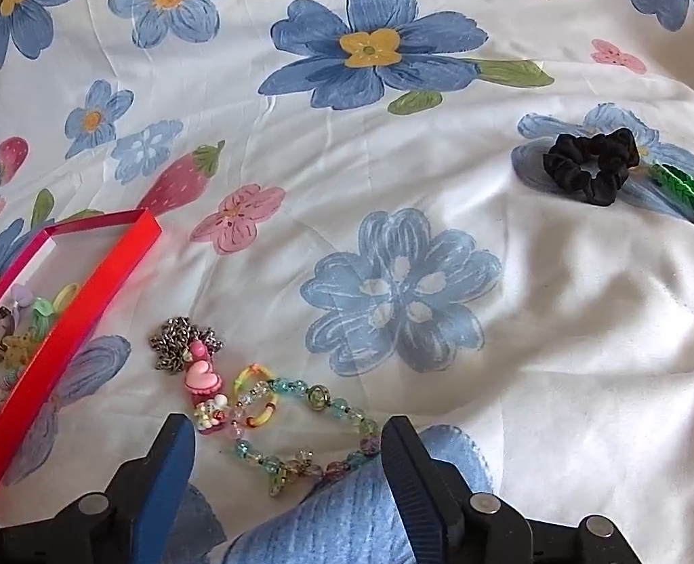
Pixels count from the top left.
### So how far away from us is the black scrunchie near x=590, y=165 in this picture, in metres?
~0.240 m

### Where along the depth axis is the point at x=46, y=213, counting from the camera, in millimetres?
~479 mm

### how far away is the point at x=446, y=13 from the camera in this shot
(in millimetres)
~456 mm

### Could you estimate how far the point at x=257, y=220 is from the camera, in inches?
~12.2 in

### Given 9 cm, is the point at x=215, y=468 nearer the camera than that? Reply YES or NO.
NO

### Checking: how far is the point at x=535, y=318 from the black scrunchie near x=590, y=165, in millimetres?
~129 mm

